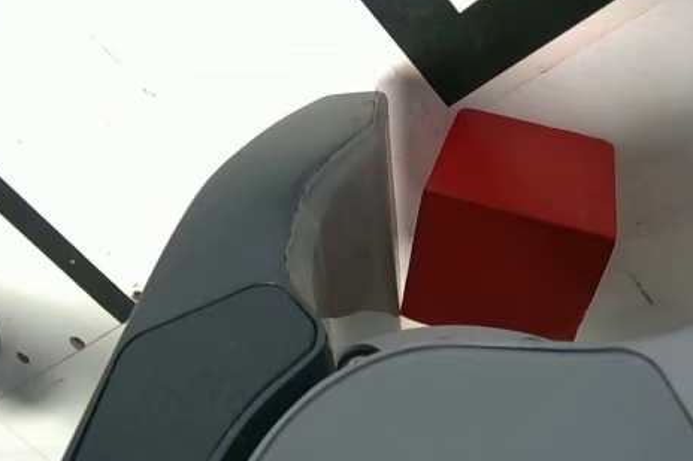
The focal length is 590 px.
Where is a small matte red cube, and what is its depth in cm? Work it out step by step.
Pixel: (514, 226)
Endpoints: (418, 211), (612, 247)
Span in the image = sqrt((612 - 418)**2 + (247 - 211)**2) = 197 px
Actual span ~ 3.9 cm
Distance = focal length * actual span / span in the image = 590 * 3.9 / 197 = 11.7 cm
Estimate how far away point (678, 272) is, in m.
0.159
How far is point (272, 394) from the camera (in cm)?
6.4
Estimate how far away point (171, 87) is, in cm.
18.1
